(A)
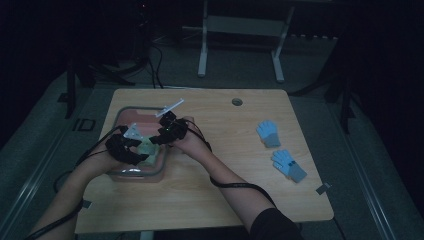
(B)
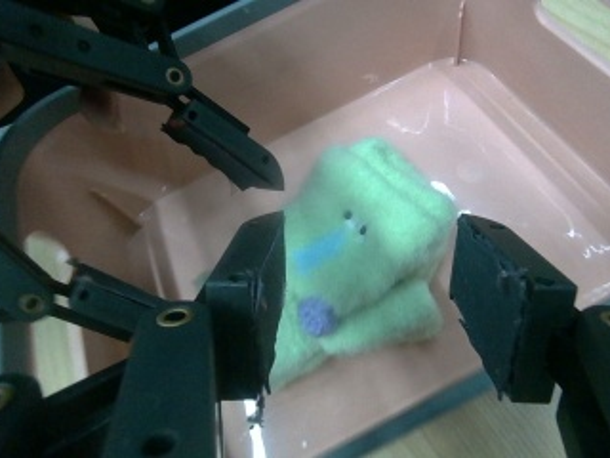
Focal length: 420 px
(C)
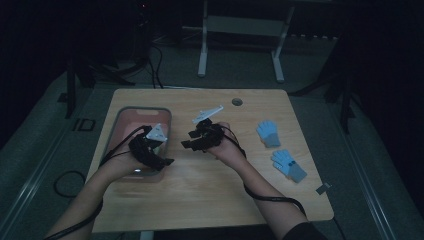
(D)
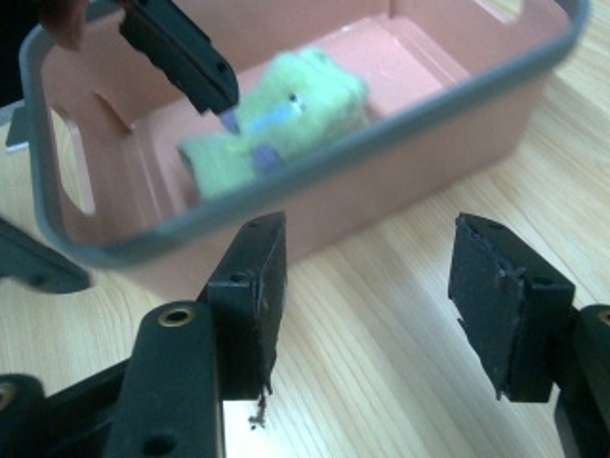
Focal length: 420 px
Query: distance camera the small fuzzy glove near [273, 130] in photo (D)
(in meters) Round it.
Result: 0.24 meters
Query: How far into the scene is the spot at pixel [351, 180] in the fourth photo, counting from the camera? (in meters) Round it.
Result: 0.19 meters
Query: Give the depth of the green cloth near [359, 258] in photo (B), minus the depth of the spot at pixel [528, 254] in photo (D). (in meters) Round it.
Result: 0.09 meters
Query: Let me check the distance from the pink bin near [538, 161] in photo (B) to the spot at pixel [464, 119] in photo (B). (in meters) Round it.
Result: 0.05 meters
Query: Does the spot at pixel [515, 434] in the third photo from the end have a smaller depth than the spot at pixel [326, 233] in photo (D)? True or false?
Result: True
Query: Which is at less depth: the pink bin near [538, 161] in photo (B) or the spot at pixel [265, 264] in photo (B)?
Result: The spot at pixel [265, 264] in photo (B)
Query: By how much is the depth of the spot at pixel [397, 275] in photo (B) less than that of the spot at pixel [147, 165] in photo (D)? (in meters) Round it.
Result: 0.14 meters
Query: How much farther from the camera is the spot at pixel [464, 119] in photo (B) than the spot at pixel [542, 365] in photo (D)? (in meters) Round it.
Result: 0.17 meters
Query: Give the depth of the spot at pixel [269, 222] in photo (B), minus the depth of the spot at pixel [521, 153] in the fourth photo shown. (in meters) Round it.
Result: -0.15 meters
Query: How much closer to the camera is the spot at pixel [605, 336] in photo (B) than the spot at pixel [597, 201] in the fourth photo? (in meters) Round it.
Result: 0.17 meters
